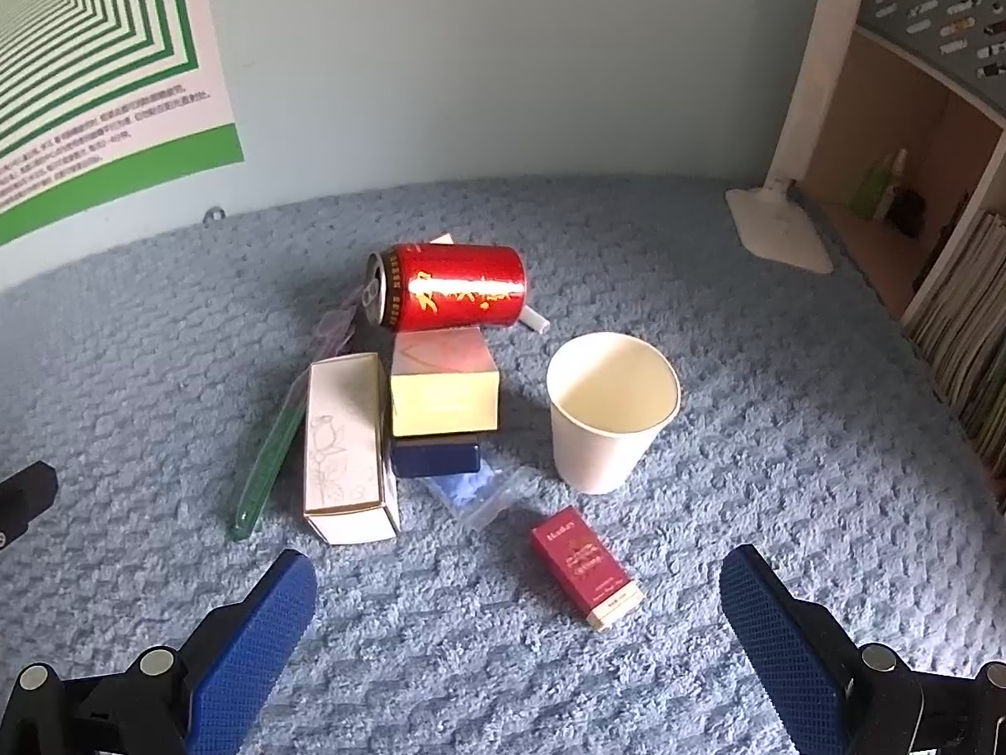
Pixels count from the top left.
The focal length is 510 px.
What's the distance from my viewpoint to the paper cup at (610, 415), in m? 0.334 meters
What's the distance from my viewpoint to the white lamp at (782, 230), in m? 0.553 meters
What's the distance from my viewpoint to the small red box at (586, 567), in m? 0.289 meters
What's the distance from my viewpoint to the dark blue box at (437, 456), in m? 0.301 meters
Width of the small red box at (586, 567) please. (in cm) 3.6 centimeters
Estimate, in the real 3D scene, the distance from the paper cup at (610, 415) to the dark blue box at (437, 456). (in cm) 11.7 centimeters
